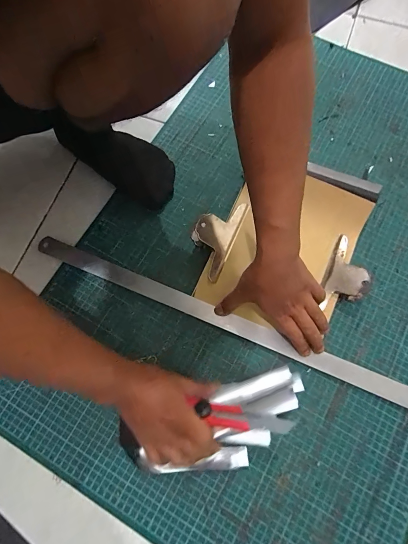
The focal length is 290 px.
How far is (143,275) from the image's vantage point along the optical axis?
1.508 ft

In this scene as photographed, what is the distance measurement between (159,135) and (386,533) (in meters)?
0.684

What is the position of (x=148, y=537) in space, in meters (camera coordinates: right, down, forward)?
(-0.072, 0.341, 0.372)

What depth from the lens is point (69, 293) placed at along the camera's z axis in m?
0.453

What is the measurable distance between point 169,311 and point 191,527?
279mm

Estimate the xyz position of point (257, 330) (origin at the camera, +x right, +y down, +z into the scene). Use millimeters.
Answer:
(79, 87, 433)

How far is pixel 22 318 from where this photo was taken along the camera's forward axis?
0.842 feet

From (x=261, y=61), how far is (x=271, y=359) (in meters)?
0.359

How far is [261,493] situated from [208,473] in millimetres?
74

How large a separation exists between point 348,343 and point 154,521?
357 millimetres

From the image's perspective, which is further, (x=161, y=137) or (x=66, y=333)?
(x=161, y=137)

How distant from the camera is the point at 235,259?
18.22 inches

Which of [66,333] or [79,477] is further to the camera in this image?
[79,477]

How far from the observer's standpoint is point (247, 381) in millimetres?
413

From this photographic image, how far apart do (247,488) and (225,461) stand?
46 mm

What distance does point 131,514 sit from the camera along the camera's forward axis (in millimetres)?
378

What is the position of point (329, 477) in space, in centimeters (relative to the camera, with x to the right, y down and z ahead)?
(16.6, 27.2, 38.4)

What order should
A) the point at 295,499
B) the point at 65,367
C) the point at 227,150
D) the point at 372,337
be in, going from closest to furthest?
1. the point at 65,367
2. the point at 295,499
3. the point at 372,337
4. the point at 227,150

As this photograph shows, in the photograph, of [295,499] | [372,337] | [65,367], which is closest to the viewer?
[65,367]

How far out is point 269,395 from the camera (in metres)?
0.400

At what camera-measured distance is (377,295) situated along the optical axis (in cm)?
45.2

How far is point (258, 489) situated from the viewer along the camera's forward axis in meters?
0.383
